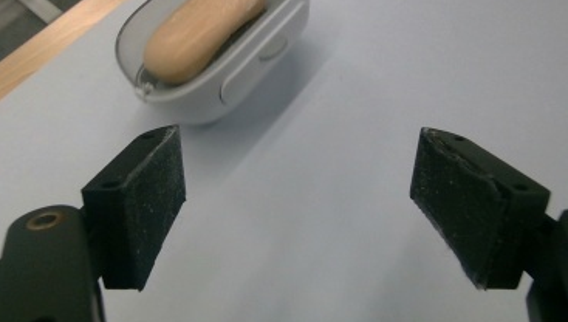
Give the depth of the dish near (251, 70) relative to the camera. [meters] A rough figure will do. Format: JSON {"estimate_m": 0.19}
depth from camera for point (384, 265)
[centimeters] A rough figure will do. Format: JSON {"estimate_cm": 19}
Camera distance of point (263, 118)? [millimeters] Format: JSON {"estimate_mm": 233}
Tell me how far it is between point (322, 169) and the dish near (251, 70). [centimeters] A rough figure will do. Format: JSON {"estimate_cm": 8}
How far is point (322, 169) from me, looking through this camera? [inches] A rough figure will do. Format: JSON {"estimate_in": 8}
